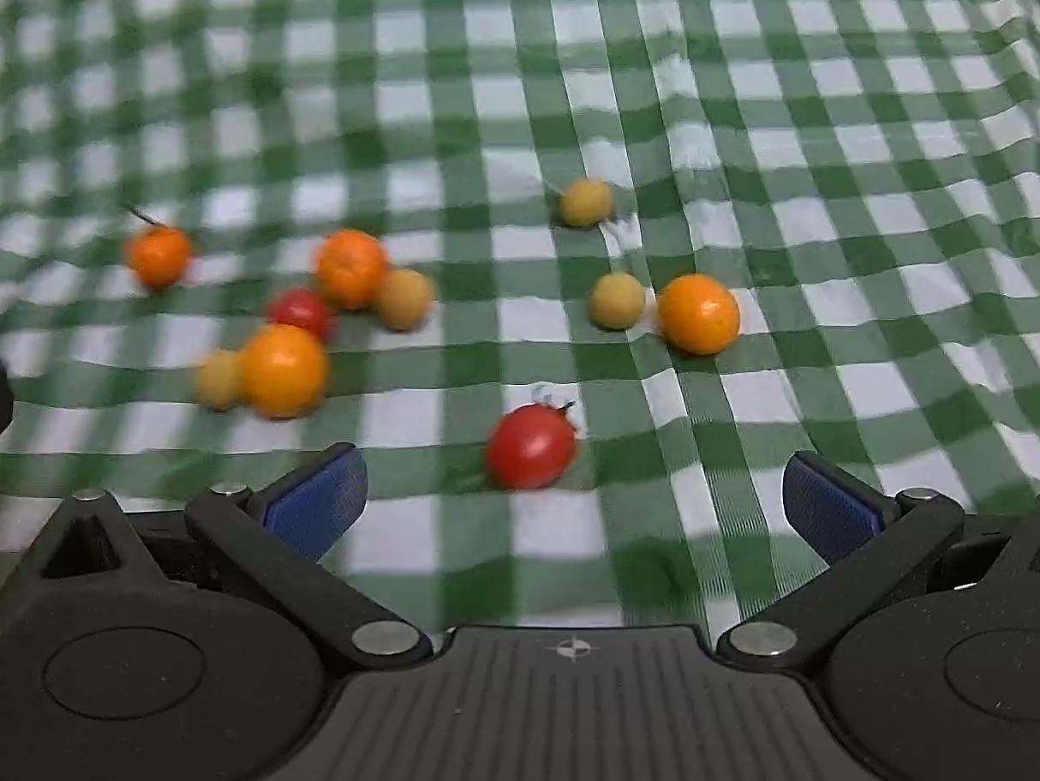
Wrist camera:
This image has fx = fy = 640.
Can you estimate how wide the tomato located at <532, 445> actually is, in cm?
Roughly 3.4 cm.
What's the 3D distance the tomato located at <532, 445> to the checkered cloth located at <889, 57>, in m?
Roughly 0.370 m.
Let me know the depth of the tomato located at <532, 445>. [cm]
Roughly 22.7 cm.
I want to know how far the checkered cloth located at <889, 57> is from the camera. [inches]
Roughly 15.6 in.
